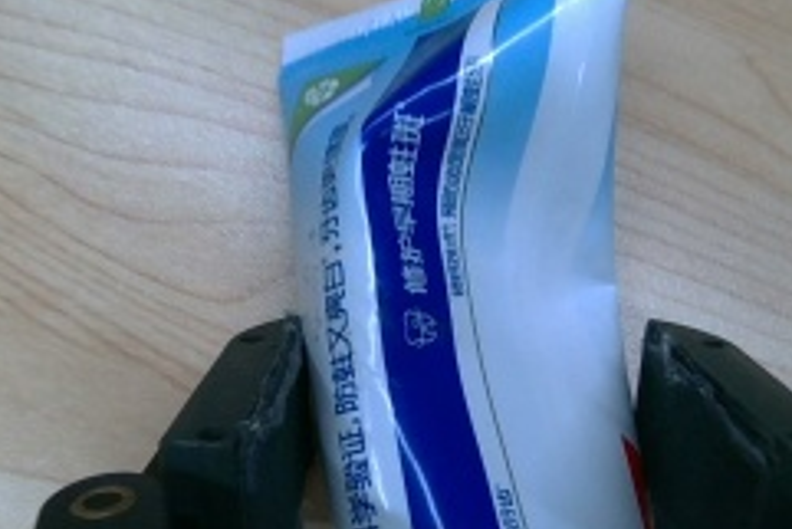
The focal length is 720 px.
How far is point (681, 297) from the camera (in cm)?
12.0
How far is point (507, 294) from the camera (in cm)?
9.2
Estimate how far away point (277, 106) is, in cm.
12.0
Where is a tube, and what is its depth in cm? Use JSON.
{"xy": [468, 366], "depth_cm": 8.9}
